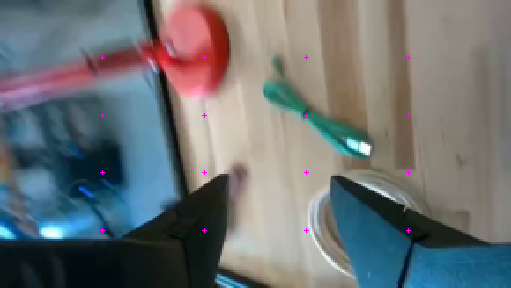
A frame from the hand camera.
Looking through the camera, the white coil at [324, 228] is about 354 mm away.
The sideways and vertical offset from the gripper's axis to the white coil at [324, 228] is 82 mm right and 171 mm down.
